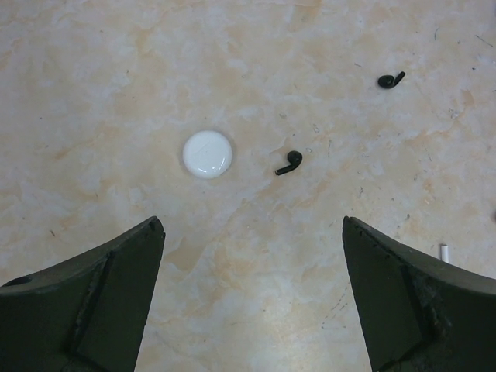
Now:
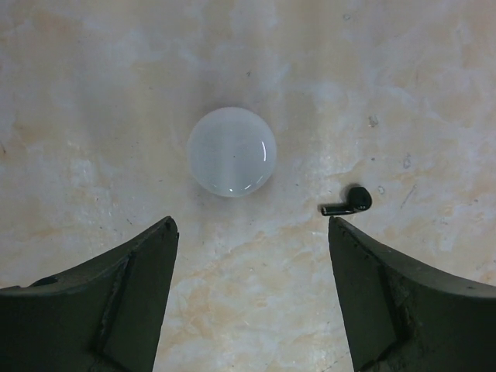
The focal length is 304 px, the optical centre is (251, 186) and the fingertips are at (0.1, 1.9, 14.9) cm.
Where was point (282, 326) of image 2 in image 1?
[288, 265]
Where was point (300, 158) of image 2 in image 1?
[249, 148]
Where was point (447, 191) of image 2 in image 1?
[354, 136]
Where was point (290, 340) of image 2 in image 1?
[299, 276]
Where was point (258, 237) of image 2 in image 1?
[244, 203]
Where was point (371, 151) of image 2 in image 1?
[290, 131]
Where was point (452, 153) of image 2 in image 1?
[342, 114]
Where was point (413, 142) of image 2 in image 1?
[313, 117]
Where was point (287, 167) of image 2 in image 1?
[244, 155]
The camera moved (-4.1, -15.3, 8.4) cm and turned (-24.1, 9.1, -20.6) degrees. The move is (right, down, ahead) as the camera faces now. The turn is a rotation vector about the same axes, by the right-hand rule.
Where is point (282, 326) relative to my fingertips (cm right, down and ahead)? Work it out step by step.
In image 1: (288, 265)
Lens distortion: small
With the camera's turn undone = (288, 265) rotated by (24.1, -9.1, 20.6) degrees = (233, 136)
Parallax in y = 136 - 326 = -190 px
Pixels from centre = 136 - 186 = -50 px
Depth = (focal length * move down - pixels from centre * move ahead) / parallax = (304 * (-15.3) - (-50) * 8.4) / (-190) = (-4651.2 - (-420)) / (-190) = -4231.2 / (-190) = 22.3 cm
Right of the camera = (x - centre x) * depth / focal length = (282 - 251) * 22.3 / 304 = 2.3 cm
Down from the camera = (y - centre y) * depth / focal length = (326 - 186) * 22.3 / 304 = 10.3 cm
Offset = (right, down, depth) - fingertips = (2.3, 10.3, 22.3) - (0.1, 1.9, 14.9) = (2.2, 8.4, 7.4) cm
Between the fingers? no
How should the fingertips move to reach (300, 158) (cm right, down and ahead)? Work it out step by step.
In image 1: (249, 148)
Lens distortion: small
With the camera's turn undone = (249, 148) rotated by (24.1, -9.1, 20.6) degrees = (238, -4)
Parallax in y = -4 - 158 = -162 px
Pixels from centre = -4 - 186 = -190 px
Depth = (focal length * move down - pixels from centre * move ahead) / parallax = (304 * (-15.3) - (-190) * 8.4) / (-162) = (-4651.2 - (-1596)) / (-162) = -3055.2 / (-162) = 18.9 cm
Right of the camera = (x - centre x) * depth / focal length = (300 - 251) * 18.9 / 304 = 3.0 cm
Down from the camera = (y - centre y) * depth / focal length = (158 - 186) * 18.9 / 304 = -1.7 cm
Offset = (right, down, depth) - fingertips = (3.0, -1.7, 18.9) - (0.1, 1.9, 14.9) = (2.9, -3.6, 4.0) cm
Between the fingers? no
